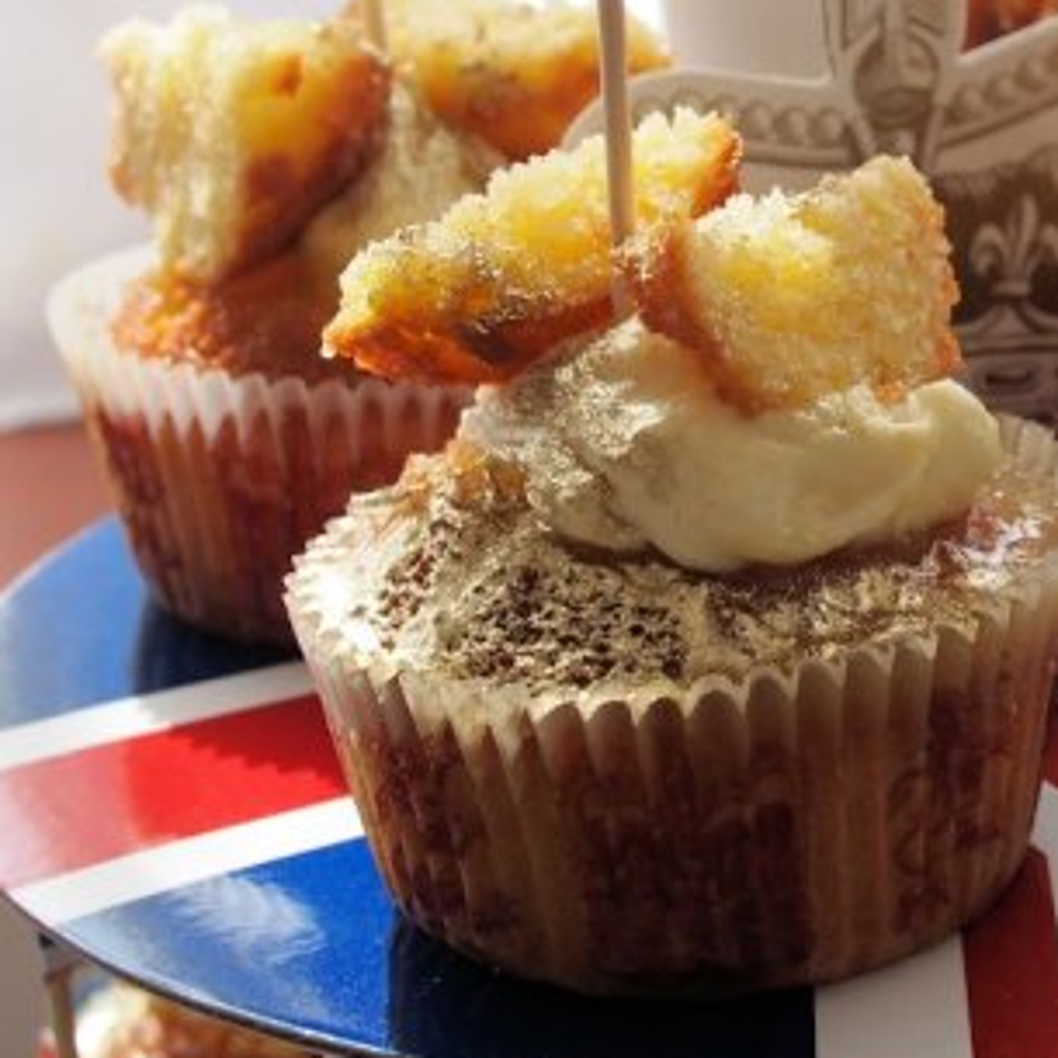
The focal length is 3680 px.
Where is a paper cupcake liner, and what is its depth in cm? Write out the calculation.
Location: (709, 785)
Edges: (369, 834), (1042, 744)
Size in pixels = sqrt((1042 - 369)^2 + (834 - 744)^2) = 679 px
Real size: about 5.9 cm
Depth = focal length * real size / size in pixels = 3680 * 5.9 / 679 = 32.0 cm
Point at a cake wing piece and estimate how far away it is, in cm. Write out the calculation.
Location: (522, 258)
Edges: (338, 355), (737, 137)
Size in pixels = sqrt((737 - 338)^2 + (355 - 137)^2) = 455 px
Real size: about 4.0 cm
Depth = focal length * real size / size in pixels = 3680 * 4.0 / 455 = 32.4 cm
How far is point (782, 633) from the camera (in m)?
0.32
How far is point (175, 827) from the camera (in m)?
0.34
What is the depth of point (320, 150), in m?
0.39
